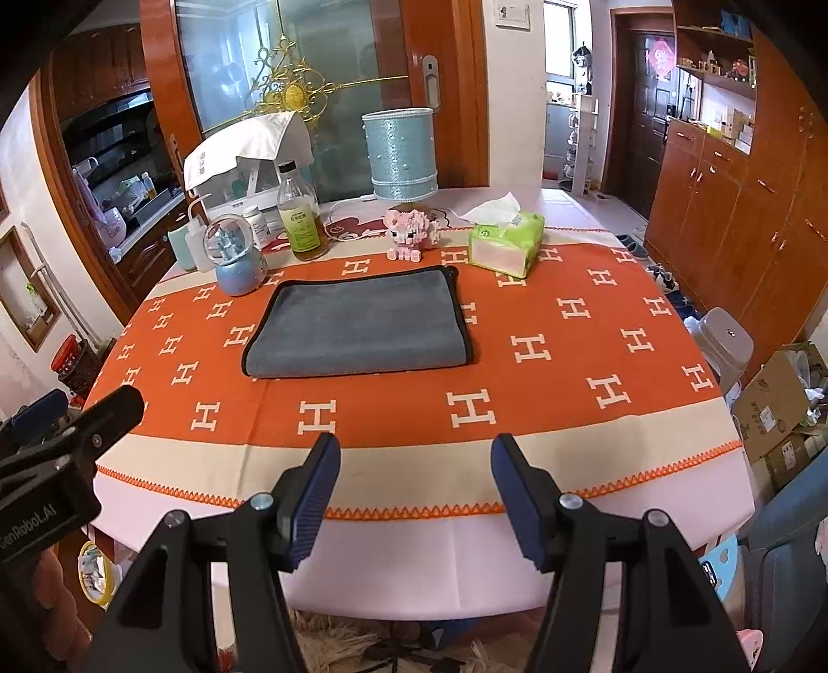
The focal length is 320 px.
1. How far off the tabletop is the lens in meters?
0.300 metres
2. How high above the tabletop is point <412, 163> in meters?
0.143 metres
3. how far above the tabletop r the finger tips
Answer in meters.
0.178 metres
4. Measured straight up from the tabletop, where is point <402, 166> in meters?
0.139 metres
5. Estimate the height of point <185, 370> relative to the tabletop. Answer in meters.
0.000 metres
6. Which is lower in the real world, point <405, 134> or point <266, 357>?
Point <266, 357>
